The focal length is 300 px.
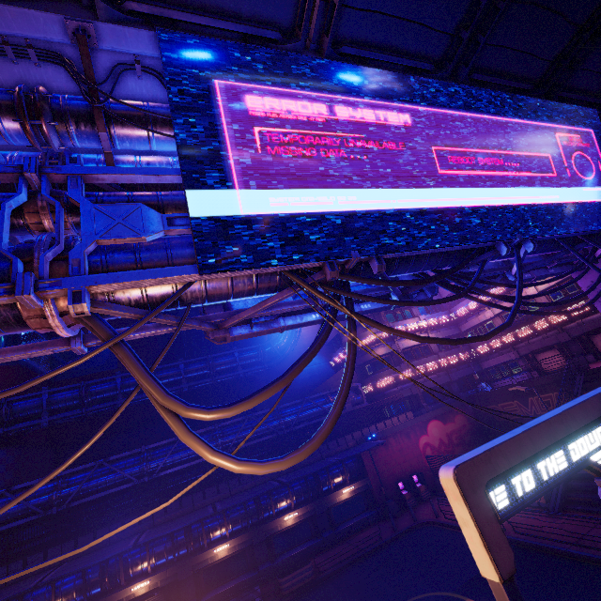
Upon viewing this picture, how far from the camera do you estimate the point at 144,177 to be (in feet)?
17.5

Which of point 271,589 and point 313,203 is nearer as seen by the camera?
point 313,203

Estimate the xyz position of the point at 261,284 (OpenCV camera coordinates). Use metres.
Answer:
(-0.78, -0.33, 5.99)

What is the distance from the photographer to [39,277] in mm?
4020

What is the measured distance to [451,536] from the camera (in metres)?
18.3

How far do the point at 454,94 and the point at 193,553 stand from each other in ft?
94.1

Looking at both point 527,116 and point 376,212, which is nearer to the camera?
point 376,212

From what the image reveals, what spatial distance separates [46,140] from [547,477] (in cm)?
935

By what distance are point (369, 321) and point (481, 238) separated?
395 cm

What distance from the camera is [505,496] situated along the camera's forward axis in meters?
3.35

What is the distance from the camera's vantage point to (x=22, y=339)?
28125 millimetres

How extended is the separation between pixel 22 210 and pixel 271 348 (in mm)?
26779

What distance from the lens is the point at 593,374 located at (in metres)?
21.6

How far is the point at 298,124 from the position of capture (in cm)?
581

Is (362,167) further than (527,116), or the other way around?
(527,116)

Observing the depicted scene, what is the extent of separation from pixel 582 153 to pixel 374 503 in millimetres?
26806

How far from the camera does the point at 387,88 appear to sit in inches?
271

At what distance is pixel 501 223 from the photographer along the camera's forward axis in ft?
24.7

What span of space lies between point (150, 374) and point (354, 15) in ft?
27.2

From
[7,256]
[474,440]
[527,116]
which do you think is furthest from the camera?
[474,440]

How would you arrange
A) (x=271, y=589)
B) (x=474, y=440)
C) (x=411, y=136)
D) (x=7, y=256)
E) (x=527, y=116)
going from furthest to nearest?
(x=474, y=440) > (x=271, y=589) > (x=527, y=116) > (x=411, y=136) > (x=7, y=256)

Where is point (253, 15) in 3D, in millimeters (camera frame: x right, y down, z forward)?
(-933, -5609, 5914)

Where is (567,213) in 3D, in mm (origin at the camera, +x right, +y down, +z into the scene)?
(7745, -2518, 8711)
